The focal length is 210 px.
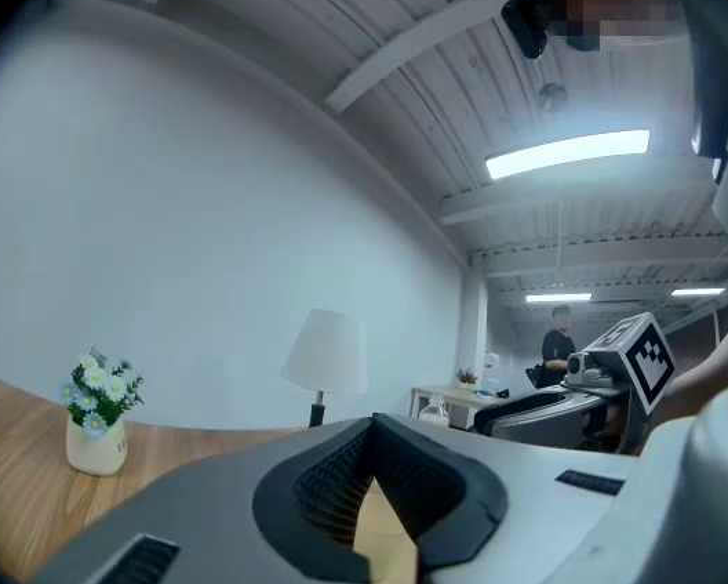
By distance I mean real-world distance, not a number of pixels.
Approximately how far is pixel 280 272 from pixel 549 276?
3939 mm

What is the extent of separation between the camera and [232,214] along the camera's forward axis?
886mm

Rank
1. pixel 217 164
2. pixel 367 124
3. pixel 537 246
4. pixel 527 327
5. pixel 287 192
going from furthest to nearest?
pixel 527 327 > pixel 537 246 > pixel 367 124 > pixel 287 192 > pixel 217 164

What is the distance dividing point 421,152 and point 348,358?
1815mm

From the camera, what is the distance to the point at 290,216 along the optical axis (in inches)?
42.54

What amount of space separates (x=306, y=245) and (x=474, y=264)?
237.6cm

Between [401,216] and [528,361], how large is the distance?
4153mm

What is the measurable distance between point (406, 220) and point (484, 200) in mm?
747

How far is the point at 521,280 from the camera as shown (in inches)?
124.47

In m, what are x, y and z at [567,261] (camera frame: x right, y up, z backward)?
(2.525, 0.423, -1.912)

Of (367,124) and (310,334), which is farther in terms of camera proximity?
(367,124)

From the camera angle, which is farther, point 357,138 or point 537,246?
point 537,246

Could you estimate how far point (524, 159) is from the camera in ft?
2.817

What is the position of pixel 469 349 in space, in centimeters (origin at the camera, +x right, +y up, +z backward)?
(131.2, -71.7, -232.3)

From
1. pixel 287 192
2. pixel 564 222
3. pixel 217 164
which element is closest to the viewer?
pixel 217 164

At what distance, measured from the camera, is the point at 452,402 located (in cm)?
133.7

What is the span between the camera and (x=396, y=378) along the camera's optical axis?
1.529 metres

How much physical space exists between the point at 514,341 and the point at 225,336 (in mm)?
4927

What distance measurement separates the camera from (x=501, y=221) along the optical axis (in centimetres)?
203.5

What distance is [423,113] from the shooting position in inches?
47.34

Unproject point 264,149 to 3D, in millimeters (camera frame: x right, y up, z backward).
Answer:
(-563, 796, -988)

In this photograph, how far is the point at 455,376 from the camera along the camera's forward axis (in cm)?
227.7

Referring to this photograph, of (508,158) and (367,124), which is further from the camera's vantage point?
(367,124)
